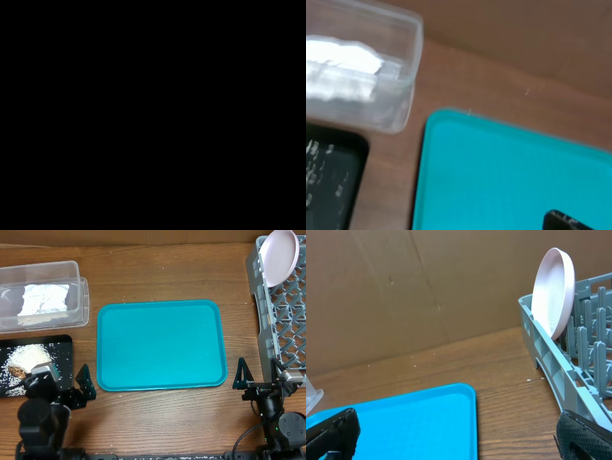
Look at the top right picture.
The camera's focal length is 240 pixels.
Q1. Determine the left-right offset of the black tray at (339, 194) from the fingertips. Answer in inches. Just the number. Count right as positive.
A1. -4.4

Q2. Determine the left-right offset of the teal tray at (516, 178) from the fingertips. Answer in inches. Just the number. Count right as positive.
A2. 5.6

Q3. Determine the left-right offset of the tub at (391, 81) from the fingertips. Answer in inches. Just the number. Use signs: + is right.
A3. -1.9

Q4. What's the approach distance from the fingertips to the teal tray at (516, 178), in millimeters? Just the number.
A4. 250

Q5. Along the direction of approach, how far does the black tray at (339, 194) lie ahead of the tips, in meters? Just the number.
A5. 0.164

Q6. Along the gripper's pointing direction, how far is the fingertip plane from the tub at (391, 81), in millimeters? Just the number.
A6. 232

